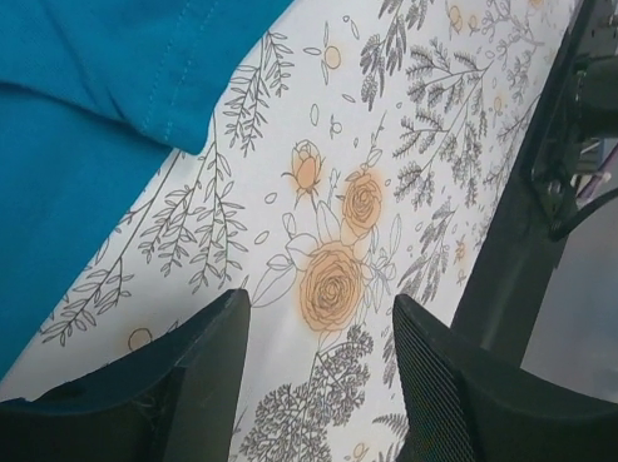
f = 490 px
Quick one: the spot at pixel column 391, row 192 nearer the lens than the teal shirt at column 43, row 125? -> no
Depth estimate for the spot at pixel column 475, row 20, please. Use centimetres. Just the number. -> 27.6
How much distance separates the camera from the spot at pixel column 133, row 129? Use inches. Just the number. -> 5.4
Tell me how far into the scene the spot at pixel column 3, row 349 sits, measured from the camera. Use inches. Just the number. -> 4.9
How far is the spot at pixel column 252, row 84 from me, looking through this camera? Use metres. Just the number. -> 0.177
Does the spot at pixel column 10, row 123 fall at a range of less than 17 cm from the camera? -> yes
